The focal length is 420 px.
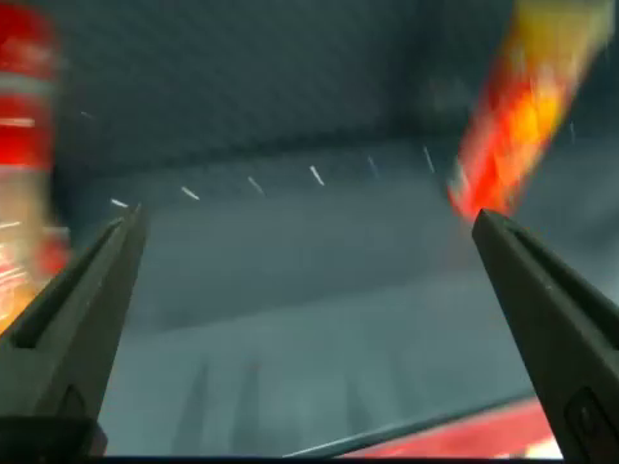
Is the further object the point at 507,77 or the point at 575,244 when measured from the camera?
the point at 575,244

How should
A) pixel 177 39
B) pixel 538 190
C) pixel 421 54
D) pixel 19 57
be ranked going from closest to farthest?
pixel 19 57, pixel 177 39, pixel 421 54, pixel 538 190

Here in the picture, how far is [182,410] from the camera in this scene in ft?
0.94

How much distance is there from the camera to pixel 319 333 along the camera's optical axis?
0.34 meters

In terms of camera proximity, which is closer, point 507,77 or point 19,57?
point 19,57

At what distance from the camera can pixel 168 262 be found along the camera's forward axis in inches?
15.08

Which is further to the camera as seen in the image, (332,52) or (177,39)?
(332,52)

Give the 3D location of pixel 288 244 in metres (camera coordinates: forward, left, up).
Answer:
(0.419, 0.022, -0.013)

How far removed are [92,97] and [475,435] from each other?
1.300 ft

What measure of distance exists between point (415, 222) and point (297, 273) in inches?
5.95

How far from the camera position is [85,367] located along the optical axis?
82 millimetres

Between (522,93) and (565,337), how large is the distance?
14.12 inches

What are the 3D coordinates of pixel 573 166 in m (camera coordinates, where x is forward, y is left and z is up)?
(0.583, -0.347, 0.086)

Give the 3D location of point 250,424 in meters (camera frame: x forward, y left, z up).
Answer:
(0.283, 0.040, -0.131)

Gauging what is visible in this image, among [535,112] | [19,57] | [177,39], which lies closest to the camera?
[19,57]

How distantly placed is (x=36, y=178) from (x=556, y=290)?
1.084ft

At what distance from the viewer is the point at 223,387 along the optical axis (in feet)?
0.99

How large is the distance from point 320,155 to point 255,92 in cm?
10.8

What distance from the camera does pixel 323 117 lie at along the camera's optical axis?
443 mm

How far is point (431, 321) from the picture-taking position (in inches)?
14.28

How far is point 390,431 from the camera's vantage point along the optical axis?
28.9 centimetres

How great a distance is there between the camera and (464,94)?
494 millimetres

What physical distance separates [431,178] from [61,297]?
494 millimetres
